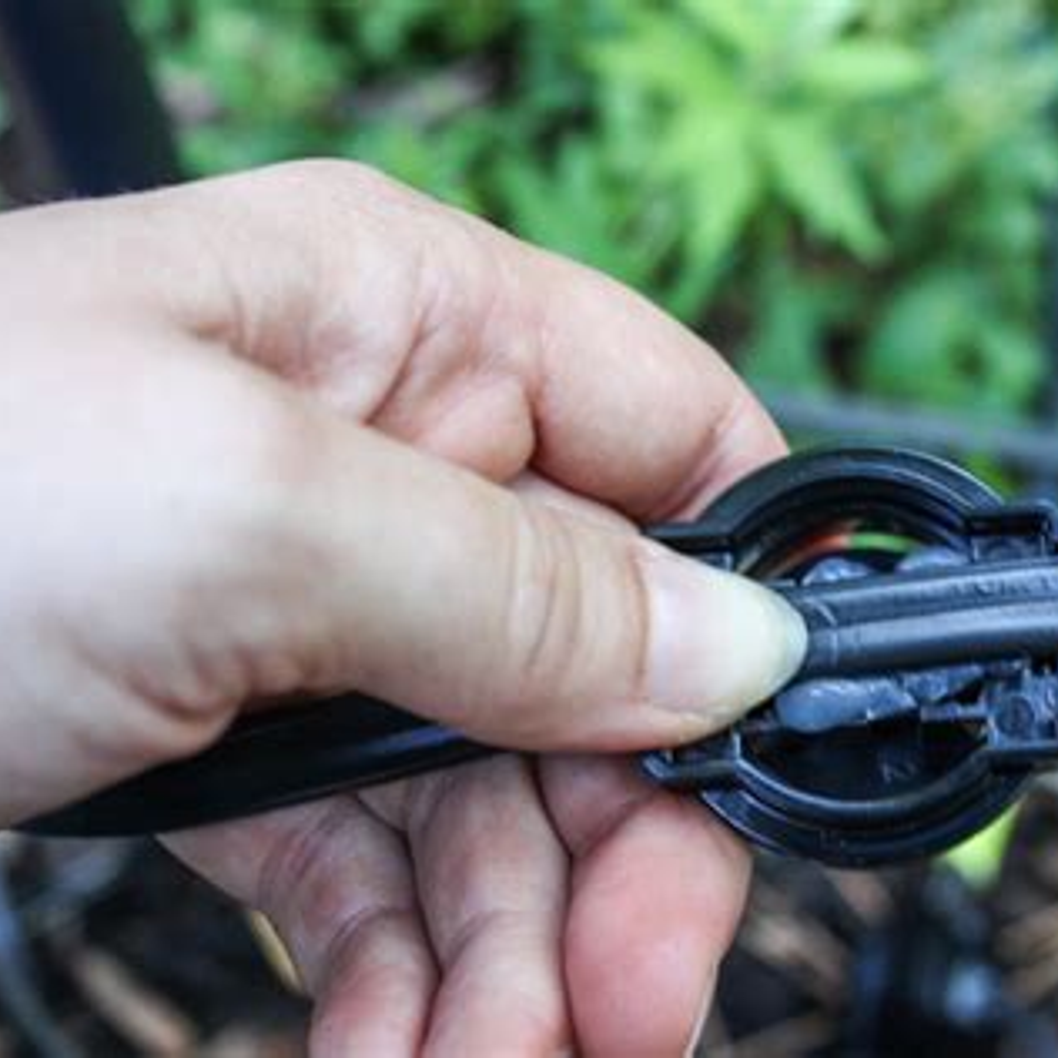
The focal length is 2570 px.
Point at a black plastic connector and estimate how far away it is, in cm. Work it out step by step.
Pixel: (878, 721)
Edge pixels: (875, 450), (878, 862)
Apparent size = √((878 - 875)² + (862 - 450)²) = 412 px
Actual size ≈ 4.1 cm
Depth = focal length · actual size / apparent size = 2570 · 4.1 / 412 = 25.6 cm
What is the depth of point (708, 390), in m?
0.288
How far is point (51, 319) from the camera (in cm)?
22.6
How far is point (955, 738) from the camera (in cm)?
25.6
